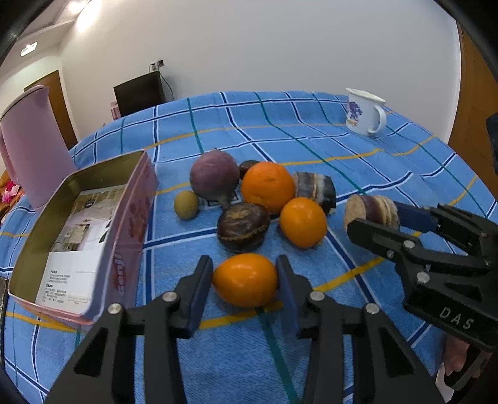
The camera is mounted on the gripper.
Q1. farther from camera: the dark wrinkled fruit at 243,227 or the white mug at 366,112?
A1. The white mug, I'd say.

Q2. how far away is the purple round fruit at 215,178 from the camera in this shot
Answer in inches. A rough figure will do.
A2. It's roughly 7 in from the lens.

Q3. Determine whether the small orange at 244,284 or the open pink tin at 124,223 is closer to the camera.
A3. Going with the small orange.

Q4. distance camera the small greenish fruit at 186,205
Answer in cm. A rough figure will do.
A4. I'd estimate 17 cm.

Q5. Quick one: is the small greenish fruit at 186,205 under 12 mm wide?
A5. no

